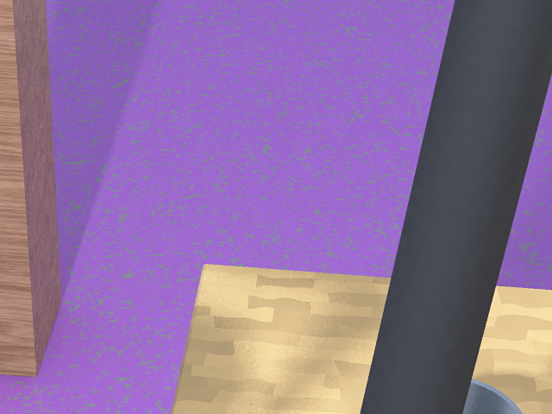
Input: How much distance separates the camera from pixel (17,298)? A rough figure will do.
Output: around 2459 mm
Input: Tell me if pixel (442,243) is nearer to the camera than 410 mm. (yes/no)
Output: no
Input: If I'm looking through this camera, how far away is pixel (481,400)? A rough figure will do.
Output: around 930 mm
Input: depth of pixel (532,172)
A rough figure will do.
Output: around 3013 mm
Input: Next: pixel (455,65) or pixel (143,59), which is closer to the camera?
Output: pixel (455,65)
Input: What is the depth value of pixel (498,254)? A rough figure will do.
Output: around 675 mm
